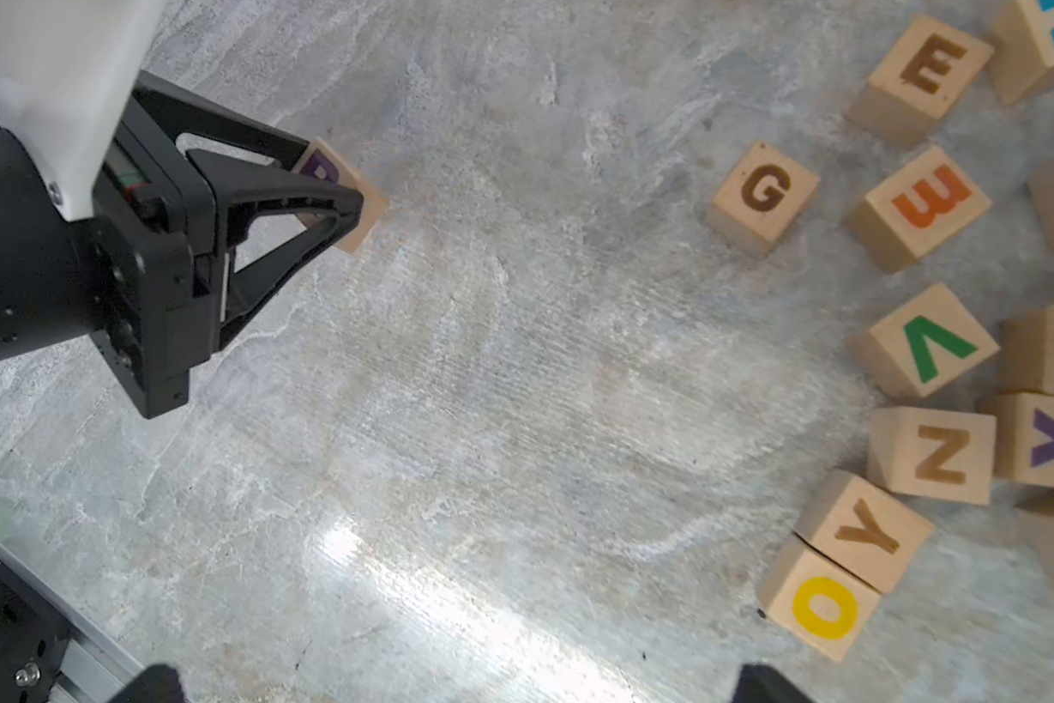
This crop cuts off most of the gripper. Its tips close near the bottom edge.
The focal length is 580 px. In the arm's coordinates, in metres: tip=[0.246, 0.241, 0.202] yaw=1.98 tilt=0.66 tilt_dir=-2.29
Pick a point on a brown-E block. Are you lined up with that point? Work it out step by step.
Brown-E block: pixel (913, 89)
Going straight down, the gripper lands at: (601, 531)
Gap right in the image ≈ 0.123 m
Gap up in the image ≈ 0.163 m
Image right, in the arm's axes = (cos(yaw), sin(yaw)) = (cos(1.98), sin(1.98)) = (-0.398, 0.917)
Image up, in the arm's axes = (-sin(yaw), cos(yaw)) = (-0.917, -0.398)
Move = gap right × image right + gap up × image up = 0.123 × (-0.398, 0.917) + 0.163 × (-0.917, -0.398) = (-0.198, 0.048) m
New position = tip + move = (0.246, 0.241) + (-0.198, 0.048) = (0.048, 0.289) m
Distance to move = √((-0.198)² + 0.048²) = 0.204 m
Lined up (within 0.02 m)? 0.204 ≥ 0.02, so no
